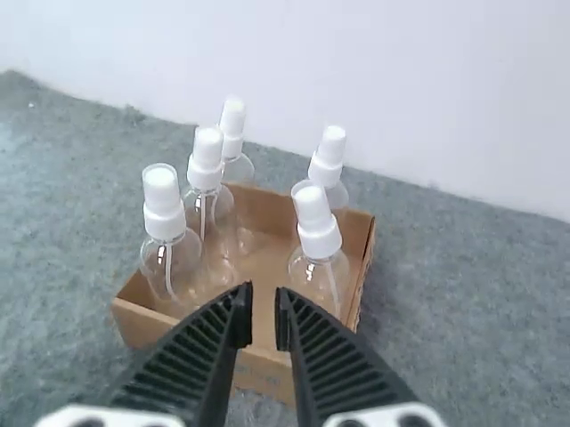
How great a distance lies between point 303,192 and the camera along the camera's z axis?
209 mm

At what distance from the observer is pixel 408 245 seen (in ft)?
1.382

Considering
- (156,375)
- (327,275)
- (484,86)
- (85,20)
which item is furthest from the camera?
(85,20)

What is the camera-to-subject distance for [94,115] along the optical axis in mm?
608

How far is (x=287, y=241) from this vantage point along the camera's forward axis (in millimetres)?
413

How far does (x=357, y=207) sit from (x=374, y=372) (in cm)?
38.2

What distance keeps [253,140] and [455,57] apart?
0.278 m

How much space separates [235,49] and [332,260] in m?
0.366

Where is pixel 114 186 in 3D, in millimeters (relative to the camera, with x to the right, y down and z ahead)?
(-209, -33, 471)

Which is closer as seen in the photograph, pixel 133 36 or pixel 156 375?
pixel 156 375

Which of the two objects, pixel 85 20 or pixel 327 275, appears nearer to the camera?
pixel 327 275

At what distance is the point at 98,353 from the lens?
307mm

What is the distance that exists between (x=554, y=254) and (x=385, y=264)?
185mm

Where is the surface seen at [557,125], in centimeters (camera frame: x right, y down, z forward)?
(27.5, -9.3, 42.0)

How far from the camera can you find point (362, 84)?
0.469 meters

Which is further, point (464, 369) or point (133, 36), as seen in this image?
point (133, 36)

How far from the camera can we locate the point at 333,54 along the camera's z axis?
46.0 cm

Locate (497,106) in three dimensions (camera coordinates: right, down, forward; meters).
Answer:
(0.218, -0.115, 0.430)

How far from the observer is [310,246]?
0.225 metres

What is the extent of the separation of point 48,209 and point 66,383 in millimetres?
220

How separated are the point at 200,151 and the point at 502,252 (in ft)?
1.088

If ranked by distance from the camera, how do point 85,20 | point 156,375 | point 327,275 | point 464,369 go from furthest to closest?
point 85,20
point 464,369
point 327,275
point 156,375

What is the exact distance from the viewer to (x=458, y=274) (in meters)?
0.395
